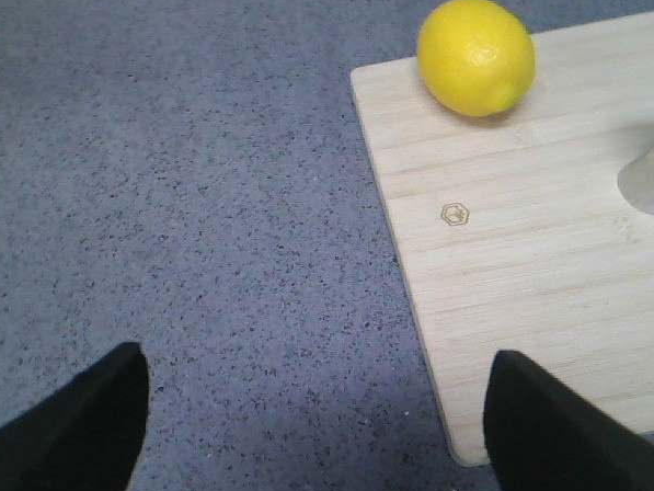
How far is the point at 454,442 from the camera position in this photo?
0.28m

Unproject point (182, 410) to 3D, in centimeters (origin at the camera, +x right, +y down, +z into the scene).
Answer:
(-8.2, 9.3, 31.1)

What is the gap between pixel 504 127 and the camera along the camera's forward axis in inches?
14.40

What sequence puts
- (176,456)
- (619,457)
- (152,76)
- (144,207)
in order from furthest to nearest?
(152,76) > (144,207) > (176,456) > (619,457)

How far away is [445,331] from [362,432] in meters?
0.07

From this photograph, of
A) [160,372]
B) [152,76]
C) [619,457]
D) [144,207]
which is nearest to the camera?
[619,457]

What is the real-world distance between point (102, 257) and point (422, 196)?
0.703 ft

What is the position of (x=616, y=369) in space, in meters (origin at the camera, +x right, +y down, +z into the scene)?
(0.151, 0.065, 0.289)

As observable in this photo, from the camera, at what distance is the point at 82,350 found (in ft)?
1.09

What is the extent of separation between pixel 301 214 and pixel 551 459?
0.29 meters

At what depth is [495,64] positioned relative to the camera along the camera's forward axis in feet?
1.05

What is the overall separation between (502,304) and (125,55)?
14.05 inches

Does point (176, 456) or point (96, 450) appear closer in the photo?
point (96, 450)

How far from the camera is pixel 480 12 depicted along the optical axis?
1.080ft

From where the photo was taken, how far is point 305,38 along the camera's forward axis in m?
0.44

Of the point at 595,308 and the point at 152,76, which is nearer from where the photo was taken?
the point at 595,308

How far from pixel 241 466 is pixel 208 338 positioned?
0.248ft

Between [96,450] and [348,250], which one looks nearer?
[96,450]

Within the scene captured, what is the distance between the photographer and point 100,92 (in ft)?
1.41

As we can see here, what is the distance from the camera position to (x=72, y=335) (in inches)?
13.21

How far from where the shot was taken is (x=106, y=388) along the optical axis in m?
0.09

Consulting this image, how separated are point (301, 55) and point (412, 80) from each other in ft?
0.33

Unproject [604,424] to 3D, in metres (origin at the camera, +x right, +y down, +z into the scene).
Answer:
(0.042, 0.027, 0.084)
